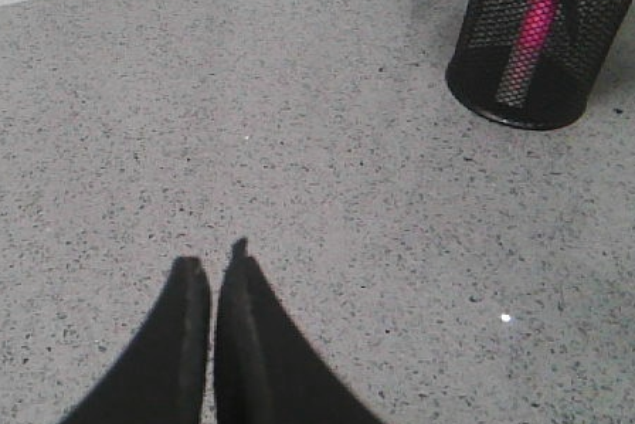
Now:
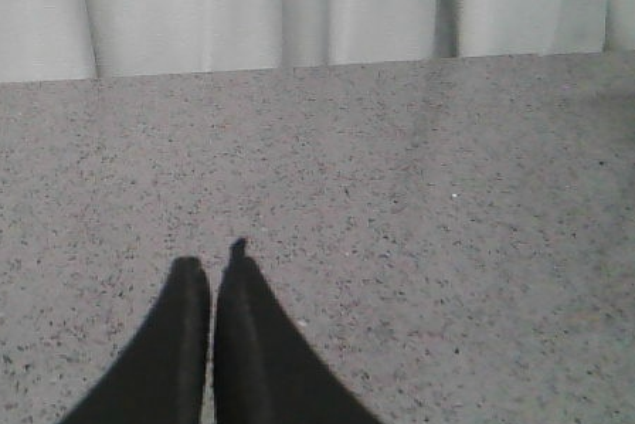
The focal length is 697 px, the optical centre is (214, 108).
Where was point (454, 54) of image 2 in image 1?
out of view
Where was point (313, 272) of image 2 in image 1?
[107, 273]
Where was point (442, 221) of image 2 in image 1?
[236, 174]
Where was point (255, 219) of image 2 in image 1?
[37, 215]
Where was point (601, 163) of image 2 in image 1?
[381, 70]
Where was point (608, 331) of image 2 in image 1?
[398, 273]
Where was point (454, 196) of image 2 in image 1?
[245, 138]
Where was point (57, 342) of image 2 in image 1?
out of view
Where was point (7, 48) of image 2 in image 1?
out of view
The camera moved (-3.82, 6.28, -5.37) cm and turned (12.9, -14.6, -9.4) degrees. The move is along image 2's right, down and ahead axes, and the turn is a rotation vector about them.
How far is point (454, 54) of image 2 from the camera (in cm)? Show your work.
Match in image 1: out of view, so can't triangulate
Depth by eye ≈ 62.1 cm
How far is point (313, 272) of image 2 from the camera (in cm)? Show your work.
Match in image 1: (107, 273)
Lens distortion: small
Without the rotation = (107, 273) rotated by (-12.9, 14.6, 9.4) degrees = (243, 441)
Shift in y = 441 - 272 = 169 px
Pixels from centre = 441 - 108 = 333 px
Depth = (focal length * move down - pixels from centre * move ahead) / shift = (697 * 6.28 - 333 * (-5.37)) / 169 = (4377.16 - (-1788.21)) / 169 = 6165.37 / 169 = 36.5 cm
